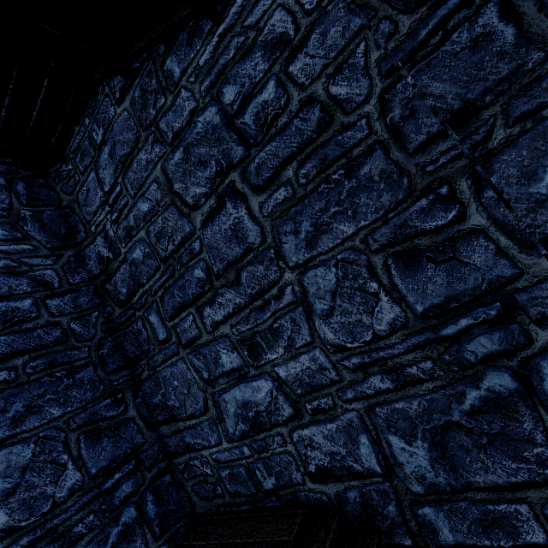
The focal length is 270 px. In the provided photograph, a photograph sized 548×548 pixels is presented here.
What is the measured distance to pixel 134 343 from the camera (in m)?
4.10

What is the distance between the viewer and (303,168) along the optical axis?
2.45 metres

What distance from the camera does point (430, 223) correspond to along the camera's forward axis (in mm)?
2002

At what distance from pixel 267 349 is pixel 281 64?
2.70 m

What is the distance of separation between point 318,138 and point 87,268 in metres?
4.07

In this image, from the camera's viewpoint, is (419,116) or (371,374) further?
(371,374)

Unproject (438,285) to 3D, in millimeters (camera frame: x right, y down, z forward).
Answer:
(1215, 85, 2020)

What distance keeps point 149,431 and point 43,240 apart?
10.8ft

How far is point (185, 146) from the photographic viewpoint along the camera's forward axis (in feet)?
10.3

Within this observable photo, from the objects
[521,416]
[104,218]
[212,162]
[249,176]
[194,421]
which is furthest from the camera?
[104,218]

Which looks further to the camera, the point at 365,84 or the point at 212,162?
the point at 212,162

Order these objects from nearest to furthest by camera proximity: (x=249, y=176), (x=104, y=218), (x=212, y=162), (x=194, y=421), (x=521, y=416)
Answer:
(x=521, y=416) → (x=249, y=176) → (x=212, y=162) → (x=194, y=421) → (x=104, y=218)

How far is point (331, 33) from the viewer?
219 centimetres

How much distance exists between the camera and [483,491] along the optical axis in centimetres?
203

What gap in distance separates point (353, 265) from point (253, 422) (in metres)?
2.13

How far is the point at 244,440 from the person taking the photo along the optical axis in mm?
3215

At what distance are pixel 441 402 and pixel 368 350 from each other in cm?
63

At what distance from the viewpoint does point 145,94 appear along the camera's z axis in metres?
3.38

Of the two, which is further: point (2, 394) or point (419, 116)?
point (2, 394)

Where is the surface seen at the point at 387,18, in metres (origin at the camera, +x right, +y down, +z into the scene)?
(0.82, -1.85, 1.99)

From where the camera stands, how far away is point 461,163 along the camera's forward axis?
6.12 feet

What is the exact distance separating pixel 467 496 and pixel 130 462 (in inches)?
148

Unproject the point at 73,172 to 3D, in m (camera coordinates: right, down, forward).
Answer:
(-3.27, -1.65, 4.47)
